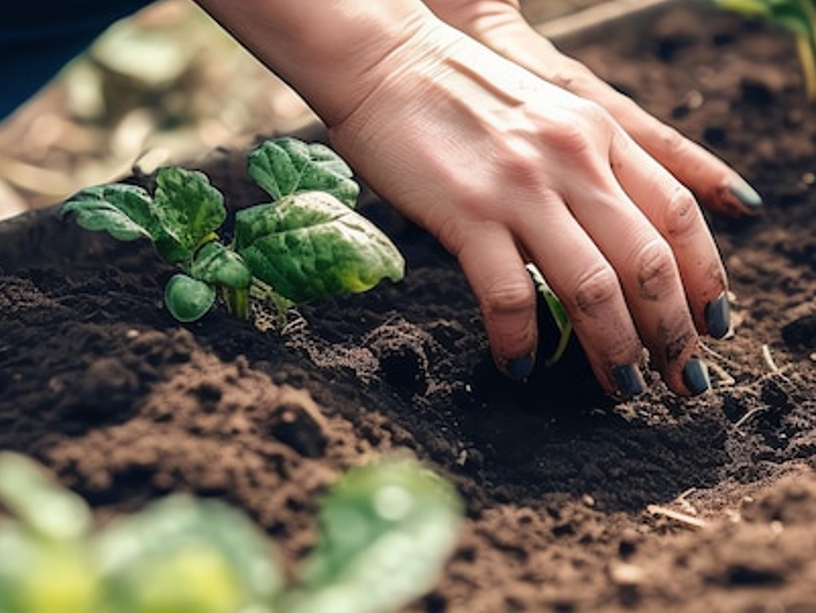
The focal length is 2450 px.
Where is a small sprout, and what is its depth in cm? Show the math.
Location: (263, 235)
Endpoints: (64, 210), (401, 255)
Size in the image = sqrt((401 - 64)^2 + (255 - 210)^2) = 340 px
True size: about 12.2 cm
Depth = focal length * true size / size in the image = 2450 * 12.2 / 340 = 87.9 cm
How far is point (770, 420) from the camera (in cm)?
94.4
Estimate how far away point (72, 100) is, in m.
1.397
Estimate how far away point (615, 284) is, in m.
0.873
